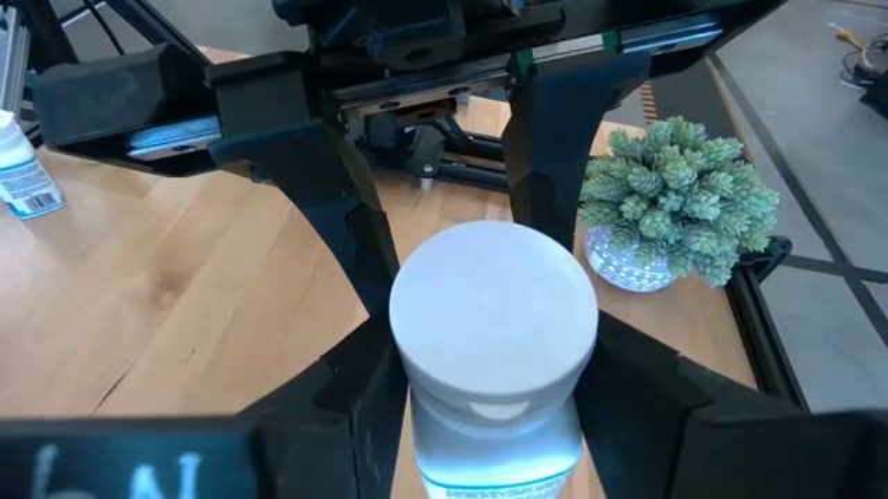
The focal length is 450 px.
Input: Could you estimate how far the white bottle at <491, 305> is from the fingertips of the gripper?
1: 1.1 in
2: 0.6 in
Output: 1
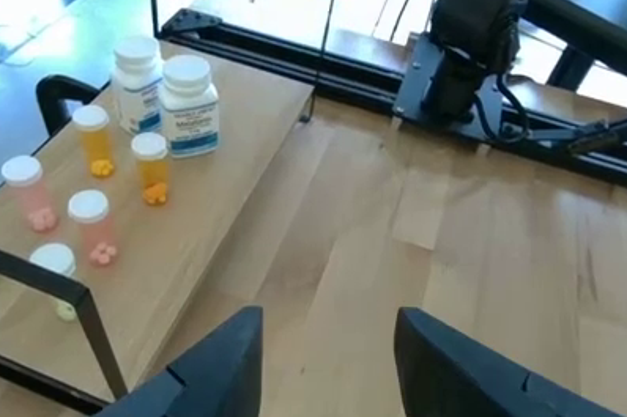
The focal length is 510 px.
Input: Could you estimate how far the broad white cap at <52, 252> is from the fingertips of the gripper?
1: 10.6 in
2: 16.4 in
3: 6.8 in
Output: 1
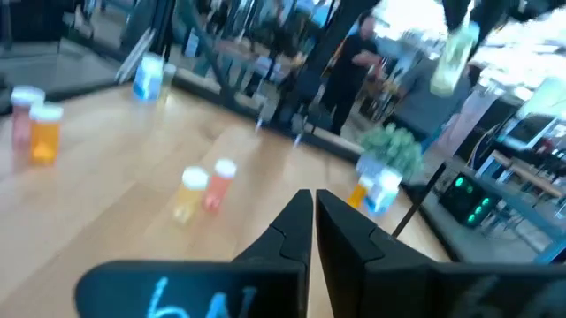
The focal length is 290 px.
Input: Could you estimate how far the large white bottle at <462, 39> is from the fingertips of the gripper?
1: 11.3 in
2: 17.5 in
Output: 1
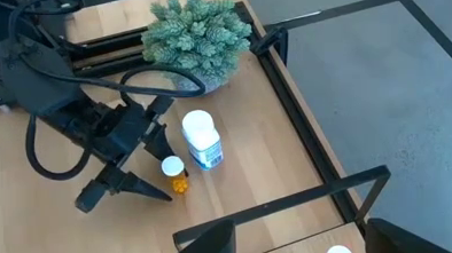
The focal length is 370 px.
Input: Could you estimate how far the white bottle at <199, 129> is from the fingertips of the gripper?
1: 15.5 in
2: 10.9 in
Output: 1
